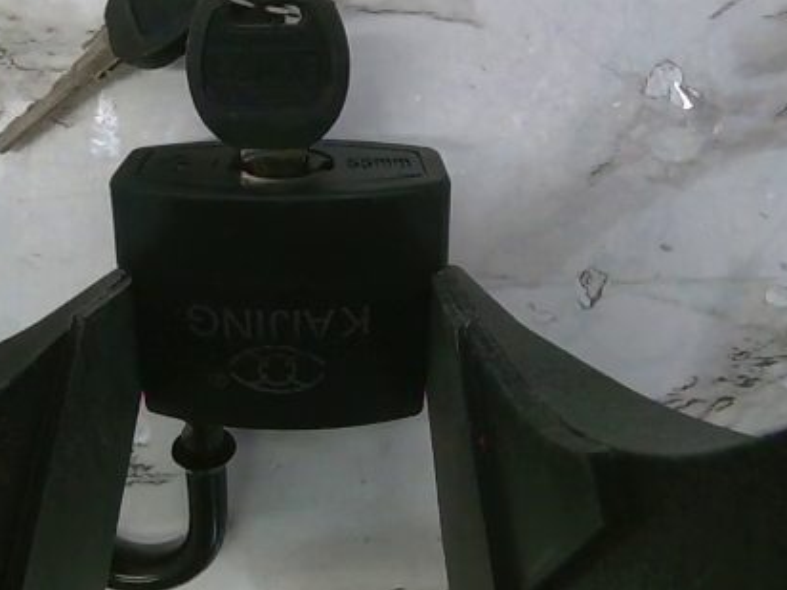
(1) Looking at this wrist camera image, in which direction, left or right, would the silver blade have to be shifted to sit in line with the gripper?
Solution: Right.
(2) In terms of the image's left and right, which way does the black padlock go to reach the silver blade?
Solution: Left.
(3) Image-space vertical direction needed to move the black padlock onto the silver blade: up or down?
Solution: Up.
